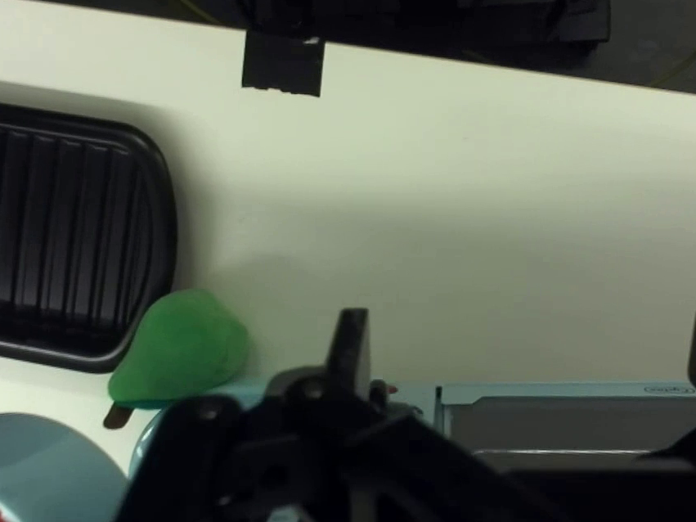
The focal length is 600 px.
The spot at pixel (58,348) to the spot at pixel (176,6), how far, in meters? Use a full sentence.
The spot at pixel (176,6) lies at a distance from the spot at pixel (58,348) of about 0.896 m.
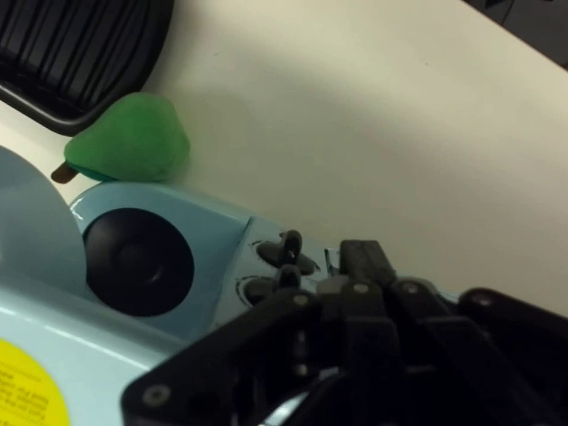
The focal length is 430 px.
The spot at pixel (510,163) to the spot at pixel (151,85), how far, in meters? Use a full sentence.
The spot at pixel (151,85) lies at a distance from the spot at pixel (510,163) of about 0.271 m.
